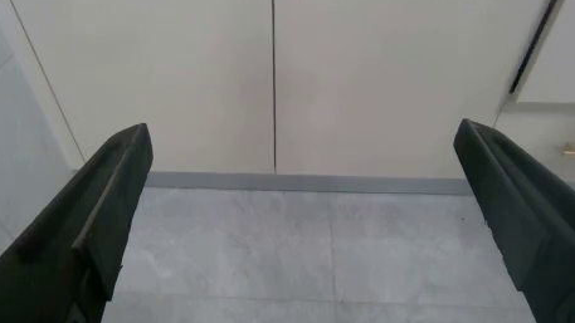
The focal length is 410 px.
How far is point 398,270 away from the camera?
2.890 feet

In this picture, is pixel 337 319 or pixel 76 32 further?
pixel 337 319

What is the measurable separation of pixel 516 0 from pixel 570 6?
3.45 inches

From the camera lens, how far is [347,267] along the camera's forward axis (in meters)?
0.89

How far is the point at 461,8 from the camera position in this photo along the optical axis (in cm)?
64.1

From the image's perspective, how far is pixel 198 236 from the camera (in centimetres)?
94.2

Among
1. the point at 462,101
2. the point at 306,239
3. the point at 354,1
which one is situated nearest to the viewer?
the point at 354,1

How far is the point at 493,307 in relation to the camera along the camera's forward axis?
823mm

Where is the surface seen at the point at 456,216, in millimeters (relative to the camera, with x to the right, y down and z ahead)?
(398, 131, 985)

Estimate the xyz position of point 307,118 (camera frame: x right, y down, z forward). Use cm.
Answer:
(3.8, -8.5, 80.7)

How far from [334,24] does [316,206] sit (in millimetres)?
479

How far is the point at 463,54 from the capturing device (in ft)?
2.29

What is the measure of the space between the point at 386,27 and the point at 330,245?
488mm

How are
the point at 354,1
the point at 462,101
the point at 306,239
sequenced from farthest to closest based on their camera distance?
the point at 306,239 → the point at 462,101 → the point at 354,1

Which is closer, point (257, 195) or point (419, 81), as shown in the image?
point (419, 81)

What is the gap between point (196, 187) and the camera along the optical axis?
104.5 cm

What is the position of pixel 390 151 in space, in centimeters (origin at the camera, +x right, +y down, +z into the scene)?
(21.4, -2.2, 86.7)

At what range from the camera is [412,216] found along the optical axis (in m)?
0.98

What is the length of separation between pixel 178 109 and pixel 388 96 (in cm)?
40.0

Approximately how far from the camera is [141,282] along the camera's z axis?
849 millimetres

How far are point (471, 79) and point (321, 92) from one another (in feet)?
0.88

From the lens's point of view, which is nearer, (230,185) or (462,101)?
(462,101)

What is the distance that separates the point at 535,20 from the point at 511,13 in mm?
44
